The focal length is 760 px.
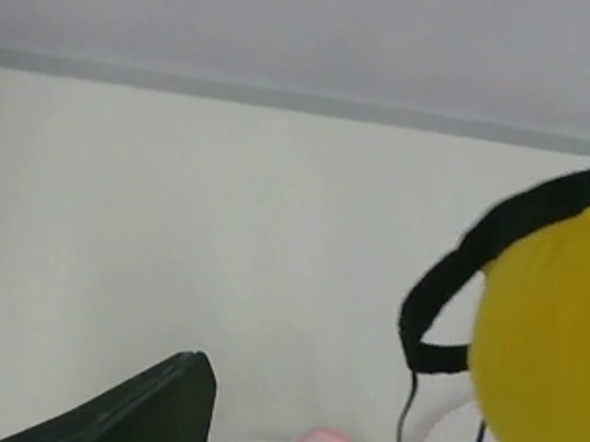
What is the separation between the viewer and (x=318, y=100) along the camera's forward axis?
27.84 inches

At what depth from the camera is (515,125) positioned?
2.455 ft

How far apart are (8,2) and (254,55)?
0.616ft

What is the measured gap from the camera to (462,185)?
685mm

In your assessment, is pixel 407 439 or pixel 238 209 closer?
pixel 407 439

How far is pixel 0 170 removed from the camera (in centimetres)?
59.9

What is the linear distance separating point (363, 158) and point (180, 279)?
0.20m

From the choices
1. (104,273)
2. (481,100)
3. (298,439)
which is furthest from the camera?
(481,100)

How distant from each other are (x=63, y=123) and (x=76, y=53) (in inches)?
2.87

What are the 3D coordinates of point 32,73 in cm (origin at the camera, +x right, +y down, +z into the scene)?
(-20.4, -11.6, 65.2)

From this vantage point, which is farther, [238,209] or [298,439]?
[238,209]

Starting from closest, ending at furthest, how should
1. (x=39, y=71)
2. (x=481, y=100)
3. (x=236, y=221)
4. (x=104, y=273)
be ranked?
(x=104, y=273), (x=236, y=221), (x=39, y=71), (x=481, y=100)

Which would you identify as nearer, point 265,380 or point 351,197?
point 265,380

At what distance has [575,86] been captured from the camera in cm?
70.4

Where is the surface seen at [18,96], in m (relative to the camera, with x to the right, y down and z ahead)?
(-0.210, -0.095, 0.637)

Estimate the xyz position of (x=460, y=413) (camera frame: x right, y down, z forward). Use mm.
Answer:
(126, 147, 562)

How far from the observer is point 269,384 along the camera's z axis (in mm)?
549

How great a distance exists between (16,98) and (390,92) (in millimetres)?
312

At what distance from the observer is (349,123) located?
2.275 feet

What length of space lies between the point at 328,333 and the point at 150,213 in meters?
0.16

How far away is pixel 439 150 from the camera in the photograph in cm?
70.0

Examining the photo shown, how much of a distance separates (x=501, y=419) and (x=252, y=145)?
0.44m

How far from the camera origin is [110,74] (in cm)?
67.1
